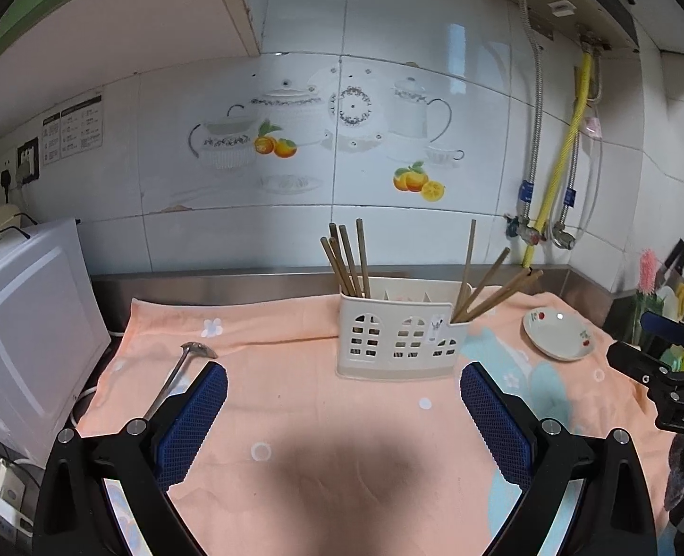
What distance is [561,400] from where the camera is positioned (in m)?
0.358

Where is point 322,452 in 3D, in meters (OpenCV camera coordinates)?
(-0.024, 0.210, 0.304)

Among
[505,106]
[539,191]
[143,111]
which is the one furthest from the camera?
[539,191]

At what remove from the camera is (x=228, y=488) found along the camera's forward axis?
242 millimetres

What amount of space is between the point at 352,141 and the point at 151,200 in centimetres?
34.6

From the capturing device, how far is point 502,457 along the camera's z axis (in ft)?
0.224

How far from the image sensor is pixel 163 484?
53mm

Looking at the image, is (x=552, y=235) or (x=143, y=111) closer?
(x=143, y=111)

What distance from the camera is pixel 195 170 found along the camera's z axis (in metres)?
0.395

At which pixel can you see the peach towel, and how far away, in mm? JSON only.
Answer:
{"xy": [292, 403], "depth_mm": 370}

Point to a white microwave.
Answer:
(24, 336)

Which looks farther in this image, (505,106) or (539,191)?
(539,191)

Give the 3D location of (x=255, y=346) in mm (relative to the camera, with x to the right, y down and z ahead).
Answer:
(-147, 115, 467)

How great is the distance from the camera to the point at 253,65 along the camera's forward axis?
338 millimetres

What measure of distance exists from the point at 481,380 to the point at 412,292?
0.341 m

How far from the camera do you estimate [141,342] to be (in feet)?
1.406

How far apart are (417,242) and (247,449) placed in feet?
1.433

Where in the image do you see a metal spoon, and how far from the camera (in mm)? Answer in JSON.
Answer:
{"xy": [178, 371], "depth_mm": 381}

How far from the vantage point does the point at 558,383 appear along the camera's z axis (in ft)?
1.300

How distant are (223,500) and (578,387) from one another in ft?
1.928

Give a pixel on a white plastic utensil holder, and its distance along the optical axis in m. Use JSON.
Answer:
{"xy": [400, 338], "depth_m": 0.389}
